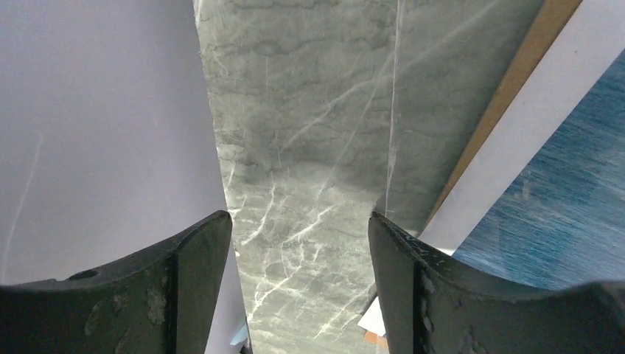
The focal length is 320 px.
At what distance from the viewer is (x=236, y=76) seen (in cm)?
13.5

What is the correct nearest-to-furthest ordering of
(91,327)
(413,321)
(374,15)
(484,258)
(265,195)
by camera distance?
(91,327)
(413,321)
(374,15)
(484,258)
(265,195)

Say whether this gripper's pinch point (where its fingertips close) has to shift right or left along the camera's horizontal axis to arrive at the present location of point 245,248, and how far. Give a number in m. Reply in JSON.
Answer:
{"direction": "left", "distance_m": 0.035}

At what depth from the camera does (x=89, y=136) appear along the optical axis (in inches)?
4.60

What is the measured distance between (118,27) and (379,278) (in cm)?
13.8

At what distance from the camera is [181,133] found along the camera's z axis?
15.8 centimetres

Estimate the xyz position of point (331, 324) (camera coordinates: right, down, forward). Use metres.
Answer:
(0.013, 0.097, 0.212)

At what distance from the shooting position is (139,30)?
0.125 metres

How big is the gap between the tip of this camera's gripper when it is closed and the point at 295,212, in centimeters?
1.7

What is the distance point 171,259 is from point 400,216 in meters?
0.099

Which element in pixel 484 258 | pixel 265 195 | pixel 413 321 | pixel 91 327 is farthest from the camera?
pixel 265 195

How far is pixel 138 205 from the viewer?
5.79 inches

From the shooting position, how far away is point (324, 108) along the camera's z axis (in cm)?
13.0

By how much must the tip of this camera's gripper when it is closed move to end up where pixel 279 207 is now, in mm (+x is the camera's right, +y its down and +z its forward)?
(-11, -2, 19)

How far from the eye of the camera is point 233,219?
185 mm

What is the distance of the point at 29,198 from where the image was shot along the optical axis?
0.099 meters

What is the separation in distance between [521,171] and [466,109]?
32mm

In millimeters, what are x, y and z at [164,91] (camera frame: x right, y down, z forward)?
(-67, -40, 144)

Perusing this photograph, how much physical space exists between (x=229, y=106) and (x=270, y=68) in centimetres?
2.9

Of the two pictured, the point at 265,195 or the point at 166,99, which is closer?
the point at 166,99

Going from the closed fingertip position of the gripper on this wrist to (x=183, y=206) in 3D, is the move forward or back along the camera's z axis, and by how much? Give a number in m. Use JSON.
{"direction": "forward", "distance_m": 0.029}

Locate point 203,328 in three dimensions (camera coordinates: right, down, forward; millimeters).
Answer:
(-38, 53, 111)

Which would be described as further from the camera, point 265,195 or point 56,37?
point 265,195

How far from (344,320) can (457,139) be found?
140 mm

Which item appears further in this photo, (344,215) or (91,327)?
(344,215)

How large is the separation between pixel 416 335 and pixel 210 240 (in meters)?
0.076

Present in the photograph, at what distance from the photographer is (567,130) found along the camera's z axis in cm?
10.4
